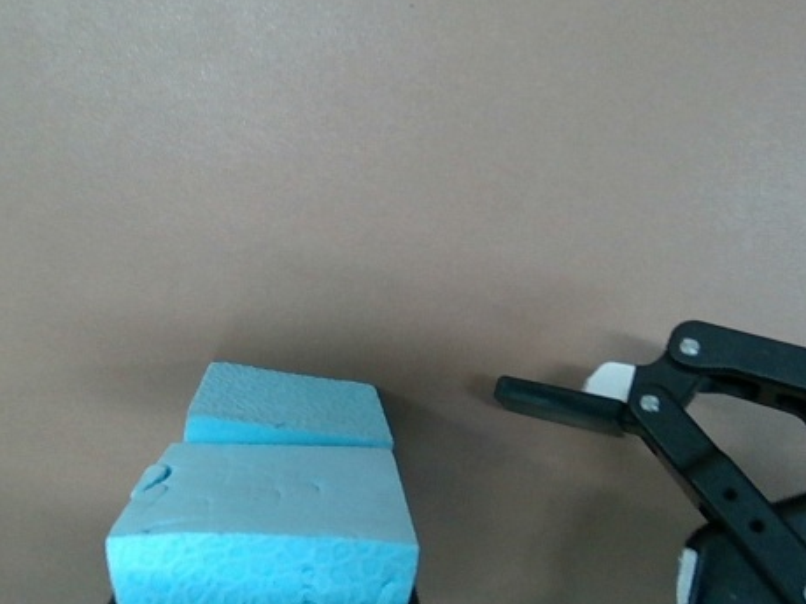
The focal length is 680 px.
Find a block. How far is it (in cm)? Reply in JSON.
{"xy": [246, 405], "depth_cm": 19.5}
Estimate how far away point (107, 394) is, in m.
0.243
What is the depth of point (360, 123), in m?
0.225
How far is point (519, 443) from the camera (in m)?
0.252
